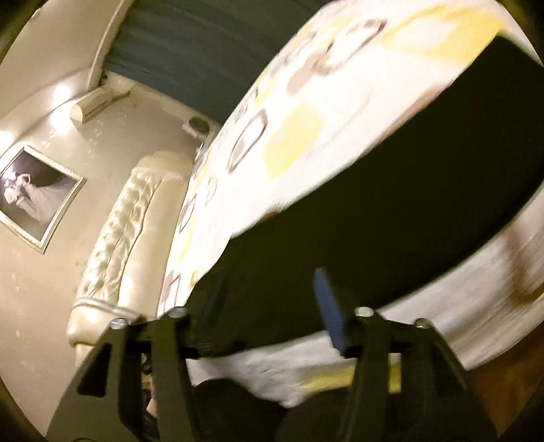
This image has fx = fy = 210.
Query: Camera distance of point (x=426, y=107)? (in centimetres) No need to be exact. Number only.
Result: 17
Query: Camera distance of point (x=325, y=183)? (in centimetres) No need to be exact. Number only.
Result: 29
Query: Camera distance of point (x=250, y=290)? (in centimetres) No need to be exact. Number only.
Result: 34
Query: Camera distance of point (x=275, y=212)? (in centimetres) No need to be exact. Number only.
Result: 37
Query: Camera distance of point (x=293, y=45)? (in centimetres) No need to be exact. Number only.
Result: 93
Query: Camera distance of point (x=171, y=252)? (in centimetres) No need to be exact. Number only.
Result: 125
